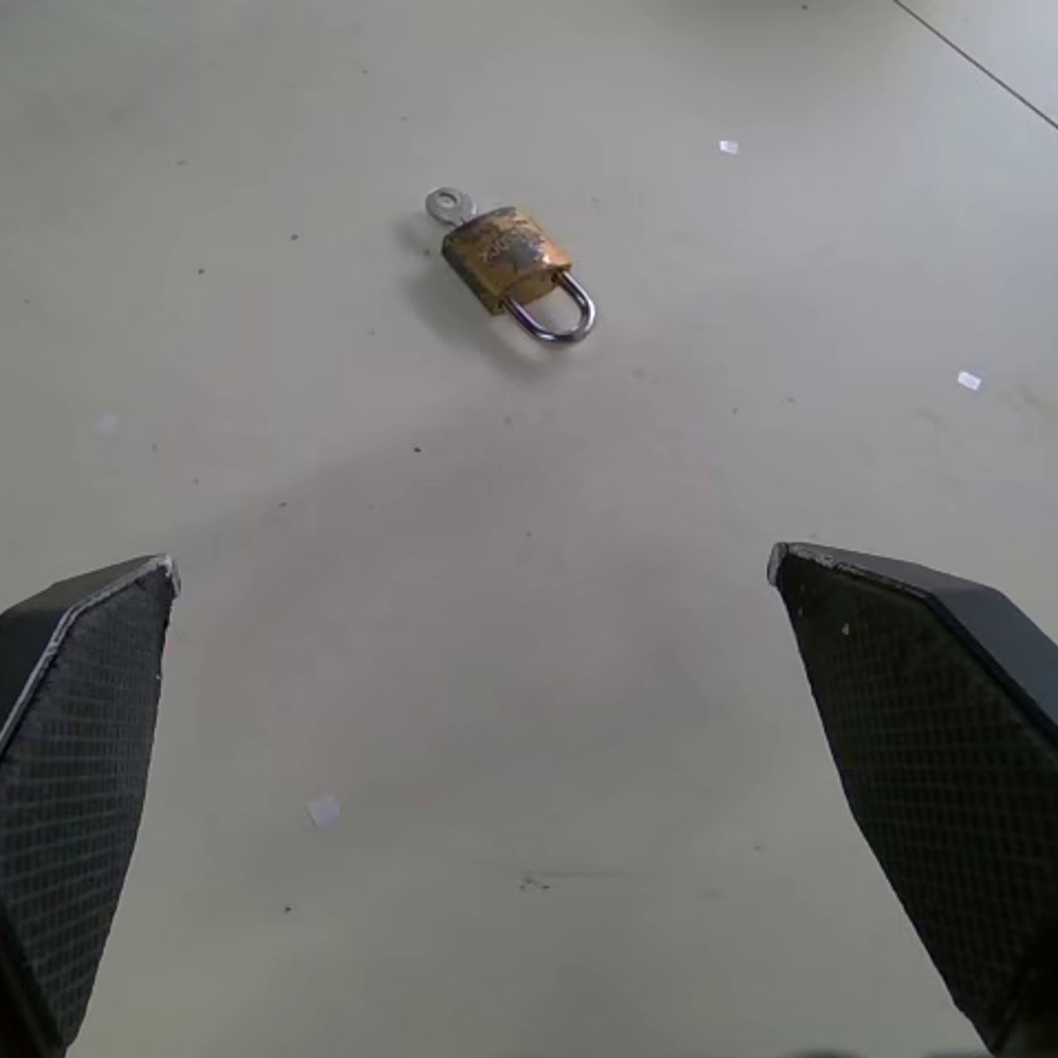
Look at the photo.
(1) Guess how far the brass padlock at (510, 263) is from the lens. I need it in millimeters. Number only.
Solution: 209
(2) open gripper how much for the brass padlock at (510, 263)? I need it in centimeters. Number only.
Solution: 2.3
